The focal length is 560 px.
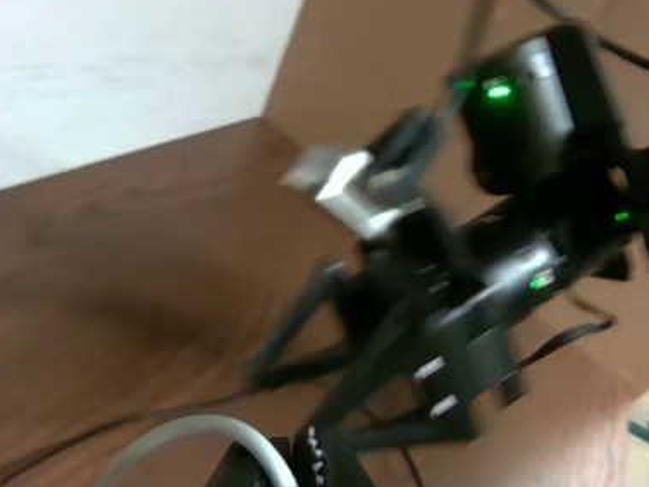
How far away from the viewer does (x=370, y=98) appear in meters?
0.960

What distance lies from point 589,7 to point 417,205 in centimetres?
67.0

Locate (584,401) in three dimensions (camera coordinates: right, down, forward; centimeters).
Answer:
(37.8, 23.2, 82.9)

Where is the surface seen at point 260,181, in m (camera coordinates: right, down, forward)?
(-0.105, -0.100, 0.908)

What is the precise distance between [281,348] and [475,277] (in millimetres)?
110

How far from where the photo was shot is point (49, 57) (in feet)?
1.952

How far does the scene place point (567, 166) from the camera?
269mm

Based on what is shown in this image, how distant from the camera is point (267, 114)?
107.5 cm

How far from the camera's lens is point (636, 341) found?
2.913 feet

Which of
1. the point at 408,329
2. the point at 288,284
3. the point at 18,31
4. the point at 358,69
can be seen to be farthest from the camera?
the point at 358,69

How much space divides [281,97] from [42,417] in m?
0.737

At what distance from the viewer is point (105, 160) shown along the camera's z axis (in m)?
0.772

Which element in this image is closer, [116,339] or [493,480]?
[116,339]

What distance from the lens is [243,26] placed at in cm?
85.6

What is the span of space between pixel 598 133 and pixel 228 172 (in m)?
0.686

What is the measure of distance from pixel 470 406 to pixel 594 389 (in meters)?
0.741

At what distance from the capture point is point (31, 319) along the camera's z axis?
53.3 cm

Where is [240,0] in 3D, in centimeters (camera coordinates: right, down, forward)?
(-12.4, -35.1, 81.5)

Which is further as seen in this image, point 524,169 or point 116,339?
point 116,339

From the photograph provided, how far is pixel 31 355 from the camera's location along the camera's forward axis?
50.4cm

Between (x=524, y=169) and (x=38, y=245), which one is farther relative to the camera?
(x=38, y=245)

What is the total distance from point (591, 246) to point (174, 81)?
671 mm

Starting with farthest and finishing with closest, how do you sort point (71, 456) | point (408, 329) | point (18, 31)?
1. point (18, 31)
2. point (71, 456)
3. point (408, 329)
